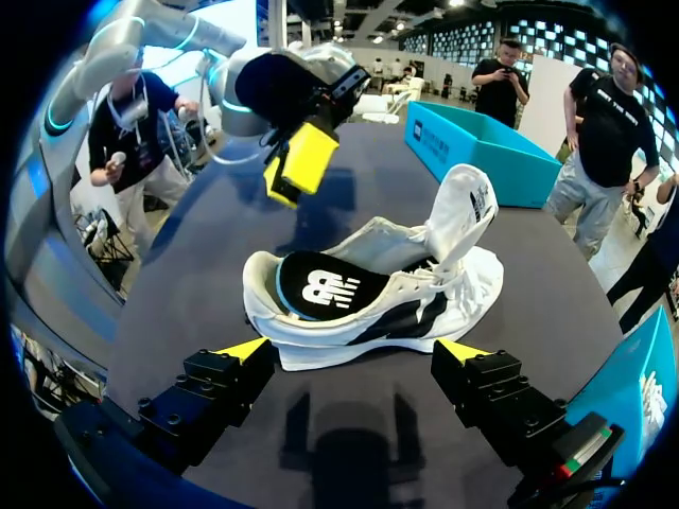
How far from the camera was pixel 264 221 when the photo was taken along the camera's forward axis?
0.361 metres

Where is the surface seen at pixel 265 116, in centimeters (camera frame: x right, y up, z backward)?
(-8.4, 13.8, -16.8)

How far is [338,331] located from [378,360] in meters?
0.083

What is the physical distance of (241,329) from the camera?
234 mm

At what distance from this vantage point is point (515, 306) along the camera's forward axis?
0.828 ft

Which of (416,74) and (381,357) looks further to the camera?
(416,74)

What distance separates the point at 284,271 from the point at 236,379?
116mm

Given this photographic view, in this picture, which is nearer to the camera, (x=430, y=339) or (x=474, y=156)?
(x=430, y=339)

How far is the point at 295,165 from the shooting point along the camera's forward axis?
0.380ft

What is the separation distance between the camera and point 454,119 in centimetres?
57.1

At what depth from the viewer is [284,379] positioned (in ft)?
0.660

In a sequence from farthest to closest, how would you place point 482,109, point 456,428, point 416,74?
point 416,74 > point 482,109 > point 456,428

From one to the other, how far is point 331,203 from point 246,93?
261 mm

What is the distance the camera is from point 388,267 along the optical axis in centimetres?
21.7

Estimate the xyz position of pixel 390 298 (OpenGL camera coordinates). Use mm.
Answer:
(27, -28, -160)

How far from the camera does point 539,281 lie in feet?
0.916

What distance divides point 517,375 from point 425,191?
1.380 ft

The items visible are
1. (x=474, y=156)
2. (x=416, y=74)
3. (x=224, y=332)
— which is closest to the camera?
(x=224, y=332)

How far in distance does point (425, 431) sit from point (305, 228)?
32.2cm

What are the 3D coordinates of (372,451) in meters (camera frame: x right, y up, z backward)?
(0.018, -0.181, -0.154)

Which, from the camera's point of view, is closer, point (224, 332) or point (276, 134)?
point (276, 134)

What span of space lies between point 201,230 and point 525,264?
59.2cm

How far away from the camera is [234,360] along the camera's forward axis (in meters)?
0.064
